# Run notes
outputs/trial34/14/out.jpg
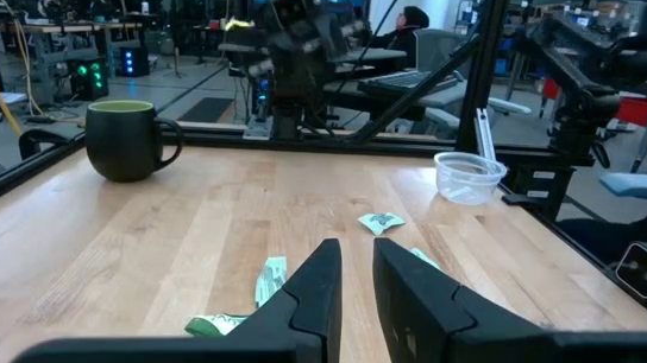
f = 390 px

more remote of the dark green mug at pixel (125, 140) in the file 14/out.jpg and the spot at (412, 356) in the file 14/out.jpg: The dark green mug at pixel (125, 140) in the file 14/out.jpg
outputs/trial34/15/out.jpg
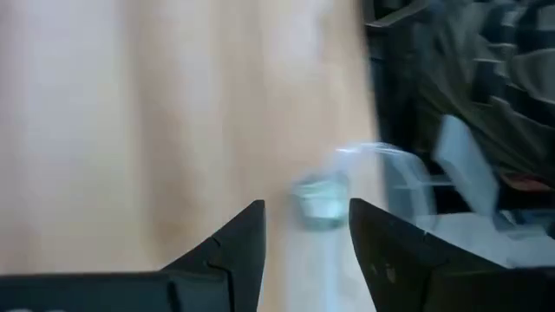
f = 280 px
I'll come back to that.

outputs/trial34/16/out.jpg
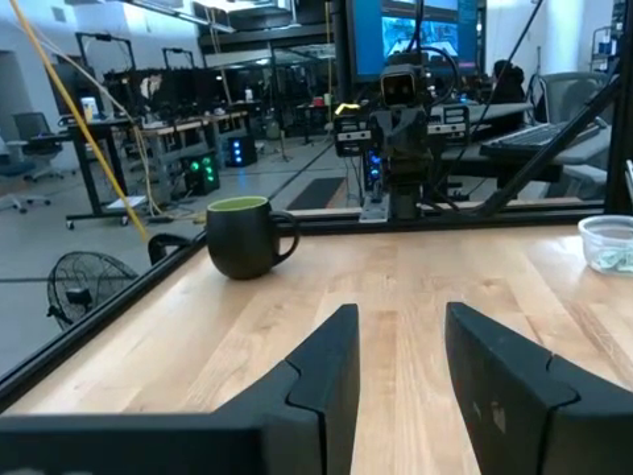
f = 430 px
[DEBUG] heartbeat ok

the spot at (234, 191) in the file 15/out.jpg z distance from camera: 0.161 m
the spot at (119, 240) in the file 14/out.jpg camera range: 0.416 m
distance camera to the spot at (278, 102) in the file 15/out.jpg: 0.185 m
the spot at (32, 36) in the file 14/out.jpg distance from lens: 3.345 m
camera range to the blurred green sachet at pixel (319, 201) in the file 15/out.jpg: 0.201 m
